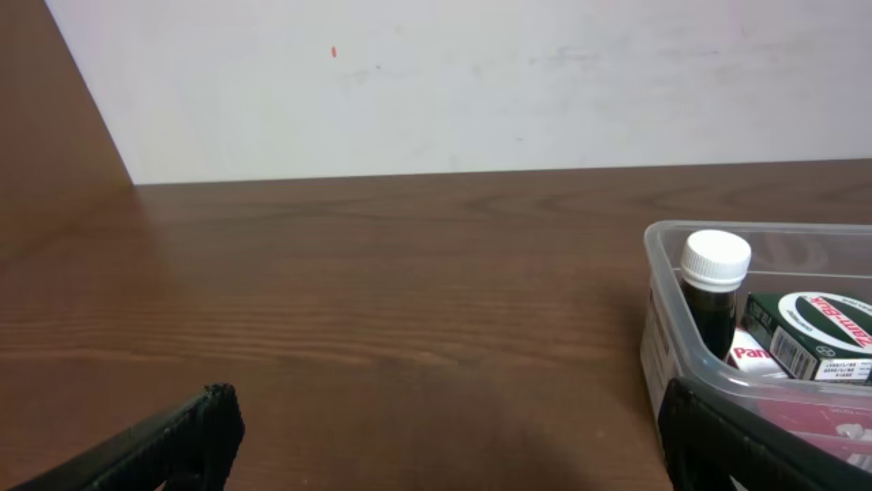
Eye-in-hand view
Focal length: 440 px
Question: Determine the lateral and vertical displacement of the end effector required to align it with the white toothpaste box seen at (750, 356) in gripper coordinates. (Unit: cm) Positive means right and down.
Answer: [+18.2, +9.8]

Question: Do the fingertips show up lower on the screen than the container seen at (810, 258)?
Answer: yes

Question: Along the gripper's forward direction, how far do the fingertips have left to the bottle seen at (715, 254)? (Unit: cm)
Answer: 12.5

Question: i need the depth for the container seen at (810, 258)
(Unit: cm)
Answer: 27.4

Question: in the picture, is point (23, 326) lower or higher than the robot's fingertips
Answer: higher

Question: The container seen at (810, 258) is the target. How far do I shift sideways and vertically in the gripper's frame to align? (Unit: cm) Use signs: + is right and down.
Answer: [+23.2, +5.5]

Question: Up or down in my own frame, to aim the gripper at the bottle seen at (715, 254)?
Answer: down

